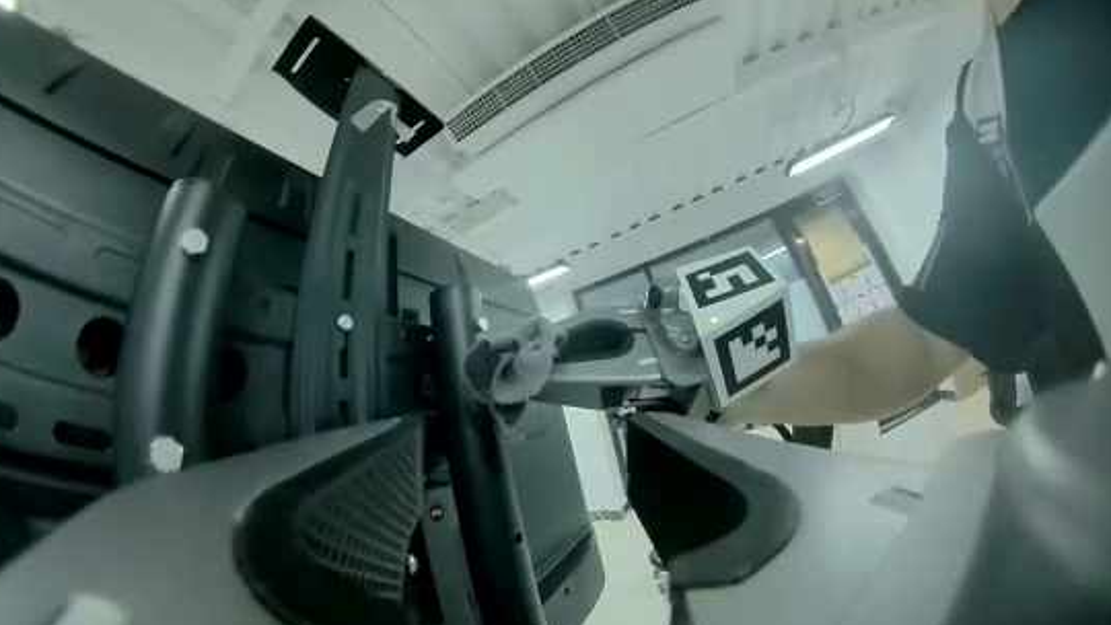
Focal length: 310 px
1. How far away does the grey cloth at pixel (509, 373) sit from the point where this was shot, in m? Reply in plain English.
The estimated depth of the grey cloth at pixel (509, 373) from the camera is 0.197 m.
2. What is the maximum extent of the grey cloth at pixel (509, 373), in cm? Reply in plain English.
The maximum extent of the grey cloth at pixel (509, 373) is roughly 7.1 cm.
